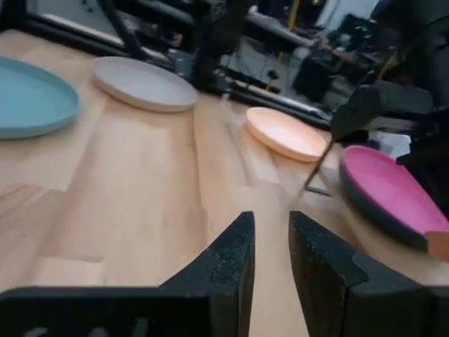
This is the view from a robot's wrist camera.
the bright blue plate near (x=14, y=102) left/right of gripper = left
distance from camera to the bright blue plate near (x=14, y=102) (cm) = 36.6
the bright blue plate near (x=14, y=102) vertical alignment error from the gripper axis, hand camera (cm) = up by 0.5
